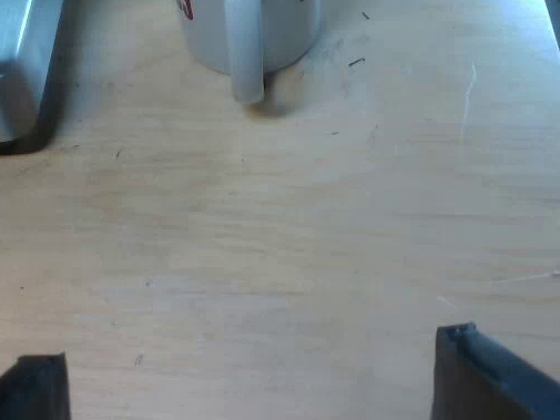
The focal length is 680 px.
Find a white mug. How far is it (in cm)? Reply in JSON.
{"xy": [250, 11], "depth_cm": 30.7}
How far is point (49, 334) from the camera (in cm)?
31.0
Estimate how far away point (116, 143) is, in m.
0.367
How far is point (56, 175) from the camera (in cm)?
35.9
